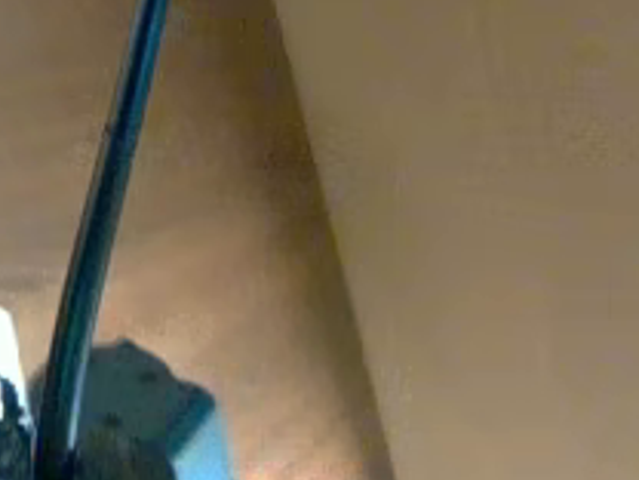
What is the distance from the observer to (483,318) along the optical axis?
996 mm

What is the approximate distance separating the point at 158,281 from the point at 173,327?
0.127ft

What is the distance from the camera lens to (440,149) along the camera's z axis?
969mm

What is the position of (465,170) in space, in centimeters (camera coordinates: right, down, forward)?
(12.7, -6.5, 96.5)

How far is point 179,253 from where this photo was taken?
811 mm

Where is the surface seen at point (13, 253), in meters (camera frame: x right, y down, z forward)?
(-0.203, 0.011, 0.649)

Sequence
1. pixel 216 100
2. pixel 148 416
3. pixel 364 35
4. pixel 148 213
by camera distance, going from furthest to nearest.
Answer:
pixel 364 35 > pixel 216 100 > pixel 148 213 > pixel 148 416

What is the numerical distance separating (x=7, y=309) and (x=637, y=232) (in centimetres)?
53.6

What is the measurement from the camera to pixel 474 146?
0.96m

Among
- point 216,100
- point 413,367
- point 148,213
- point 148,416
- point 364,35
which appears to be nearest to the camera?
point 148,416

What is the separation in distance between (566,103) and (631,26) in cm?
8.1

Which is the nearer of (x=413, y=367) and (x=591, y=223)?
(x=591, y=223)

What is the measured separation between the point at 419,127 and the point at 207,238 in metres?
0.24

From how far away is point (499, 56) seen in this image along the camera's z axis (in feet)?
3.03

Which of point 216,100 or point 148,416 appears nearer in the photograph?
point 148,416

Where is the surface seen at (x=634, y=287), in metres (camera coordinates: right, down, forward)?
(0.253, 0.036, 0.928)

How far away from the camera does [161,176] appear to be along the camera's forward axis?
0.80m

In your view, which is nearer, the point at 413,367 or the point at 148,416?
the point at 148,416

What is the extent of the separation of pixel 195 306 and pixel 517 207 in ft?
1.03

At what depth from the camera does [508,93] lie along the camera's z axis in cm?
92.8

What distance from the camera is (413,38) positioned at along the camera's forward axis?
0.95 meters

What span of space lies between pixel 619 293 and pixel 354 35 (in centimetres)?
32.0

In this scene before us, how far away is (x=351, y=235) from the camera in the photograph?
1035 millimetres
